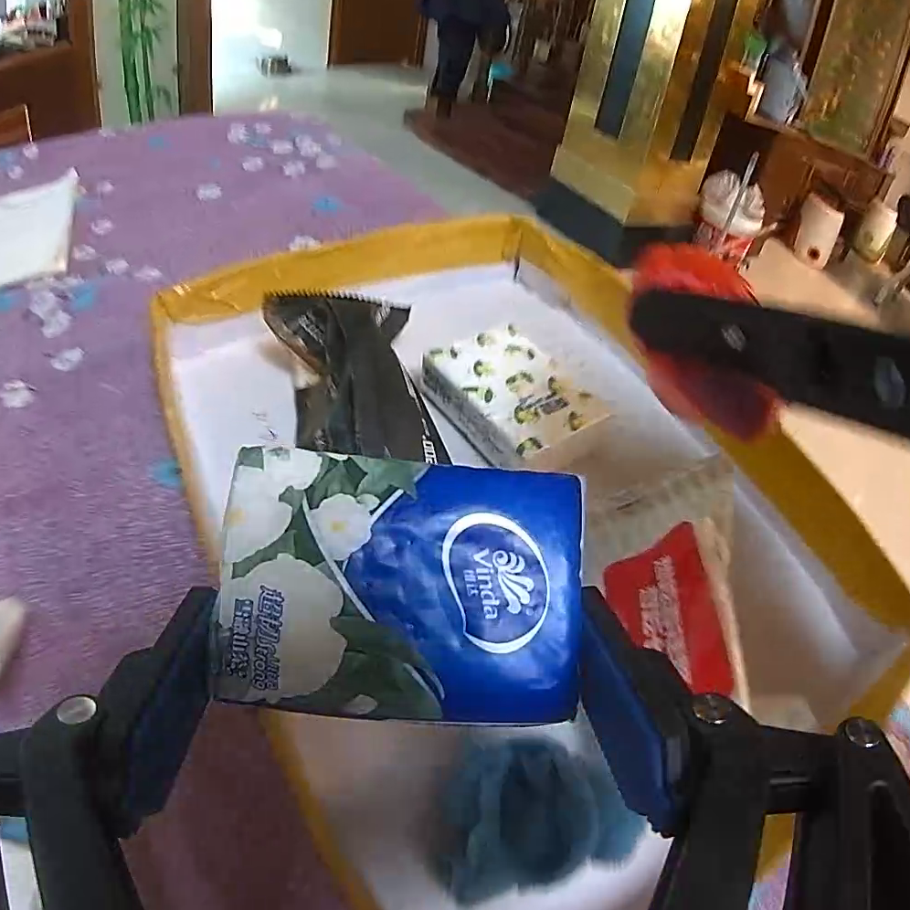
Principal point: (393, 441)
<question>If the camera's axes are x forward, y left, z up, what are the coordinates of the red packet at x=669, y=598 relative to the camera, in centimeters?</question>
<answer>(16.4, -9.0, -5.0)</answer>
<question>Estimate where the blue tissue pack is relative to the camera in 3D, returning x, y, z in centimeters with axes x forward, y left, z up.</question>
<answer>(10.3, 0.3, -2.6)</answer>
